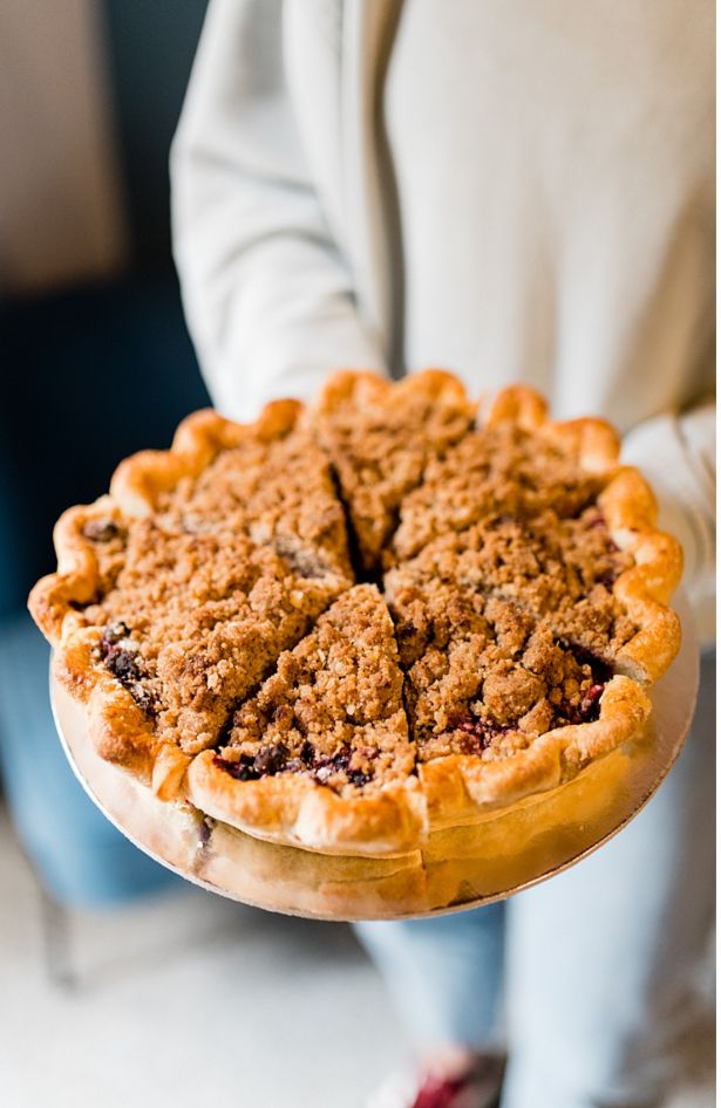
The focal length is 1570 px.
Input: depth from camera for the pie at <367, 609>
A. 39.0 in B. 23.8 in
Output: B.
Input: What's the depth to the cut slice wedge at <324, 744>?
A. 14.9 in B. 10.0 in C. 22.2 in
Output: C.
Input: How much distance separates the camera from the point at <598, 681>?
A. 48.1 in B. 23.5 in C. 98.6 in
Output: B.
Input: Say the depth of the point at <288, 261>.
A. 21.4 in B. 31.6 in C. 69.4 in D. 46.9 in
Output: B.
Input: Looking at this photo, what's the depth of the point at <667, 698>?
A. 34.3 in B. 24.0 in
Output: B.
